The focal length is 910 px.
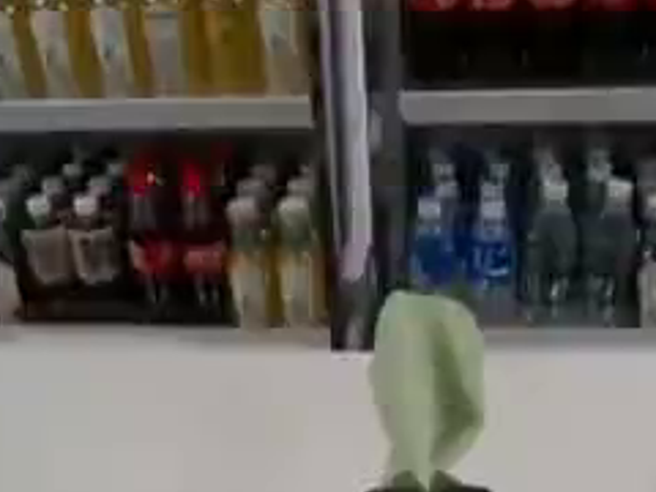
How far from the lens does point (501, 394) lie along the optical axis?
1.414 feet

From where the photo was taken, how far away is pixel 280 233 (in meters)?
1.25

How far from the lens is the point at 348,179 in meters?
1.09

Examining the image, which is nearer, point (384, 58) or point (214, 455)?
point (214, 455)

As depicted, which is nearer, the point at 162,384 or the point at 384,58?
the point at 162,384

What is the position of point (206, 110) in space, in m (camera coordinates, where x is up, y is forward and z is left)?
(0.168, 1.173, 0.150)

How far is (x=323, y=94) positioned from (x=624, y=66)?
14.76 inches

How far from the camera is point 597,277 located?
119.6cm

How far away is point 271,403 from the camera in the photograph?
0.44 m

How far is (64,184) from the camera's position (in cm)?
137.6

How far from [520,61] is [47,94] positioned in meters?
0.62

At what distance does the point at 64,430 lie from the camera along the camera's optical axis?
43.5 cm

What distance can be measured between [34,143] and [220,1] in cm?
50.0

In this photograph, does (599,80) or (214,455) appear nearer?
(214,455)

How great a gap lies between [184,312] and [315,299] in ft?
0.64

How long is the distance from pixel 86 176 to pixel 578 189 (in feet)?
2.38

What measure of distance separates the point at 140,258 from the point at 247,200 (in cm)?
16.9

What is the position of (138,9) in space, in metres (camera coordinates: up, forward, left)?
(0.293, 1.181, 0.235)

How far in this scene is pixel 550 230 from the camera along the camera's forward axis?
46.67 inches

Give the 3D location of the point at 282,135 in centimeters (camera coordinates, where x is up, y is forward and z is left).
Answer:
(16.6, 140.7, 6.6)

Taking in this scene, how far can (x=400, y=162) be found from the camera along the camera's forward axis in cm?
116.8
